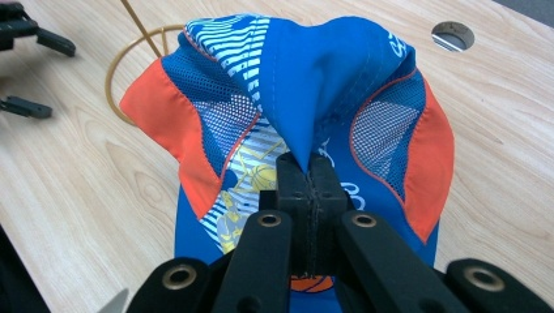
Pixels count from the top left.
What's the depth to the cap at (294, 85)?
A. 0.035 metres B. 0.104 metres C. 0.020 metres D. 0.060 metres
B
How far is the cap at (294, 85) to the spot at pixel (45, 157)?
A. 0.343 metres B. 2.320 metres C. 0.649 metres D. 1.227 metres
A
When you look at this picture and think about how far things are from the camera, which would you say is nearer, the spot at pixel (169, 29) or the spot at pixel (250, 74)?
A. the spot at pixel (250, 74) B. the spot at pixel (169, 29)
A
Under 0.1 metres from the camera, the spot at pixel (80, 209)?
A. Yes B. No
B
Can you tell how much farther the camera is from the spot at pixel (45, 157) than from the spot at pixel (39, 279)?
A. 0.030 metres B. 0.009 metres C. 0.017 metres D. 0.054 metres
D
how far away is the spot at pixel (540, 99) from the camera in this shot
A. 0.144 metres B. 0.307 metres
B
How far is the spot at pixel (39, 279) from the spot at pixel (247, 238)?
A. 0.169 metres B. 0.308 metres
B
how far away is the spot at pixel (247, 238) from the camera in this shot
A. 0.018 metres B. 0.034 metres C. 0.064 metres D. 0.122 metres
C
